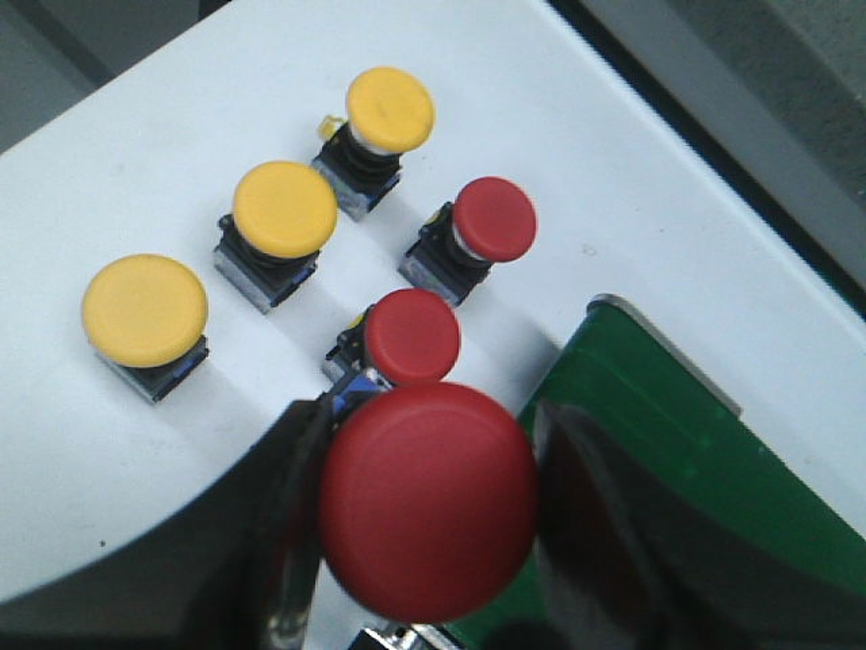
The breadth of the big red button at (428, 499) is about 3.5 cm.
Between the green belt at (677, 447) and the big red button at (428, 499), the distance is 20.7 cm.
The distance between the camera and the big red button at (428, 499) comes out to 10.5 cm.
